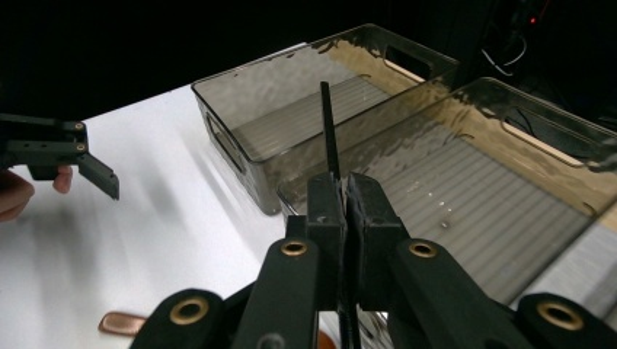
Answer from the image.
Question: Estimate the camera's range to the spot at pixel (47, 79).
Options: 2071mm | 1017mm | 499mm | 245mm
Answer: 499mm

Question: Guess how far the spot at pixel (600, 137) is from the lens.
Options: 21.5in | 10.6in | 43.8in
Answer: 10.6in

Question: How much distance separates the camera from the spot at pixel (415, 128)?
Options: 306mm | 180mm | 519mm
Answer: 306mm

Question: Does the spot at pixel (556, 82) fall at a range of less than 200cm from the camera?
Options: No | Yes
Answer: Yes

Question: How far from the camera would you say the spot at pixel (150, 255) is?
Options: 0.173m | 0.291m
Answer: 0.291m

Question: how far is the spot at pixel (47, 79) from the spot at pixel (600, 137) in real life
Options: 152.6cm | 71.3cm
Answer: 71.3cm

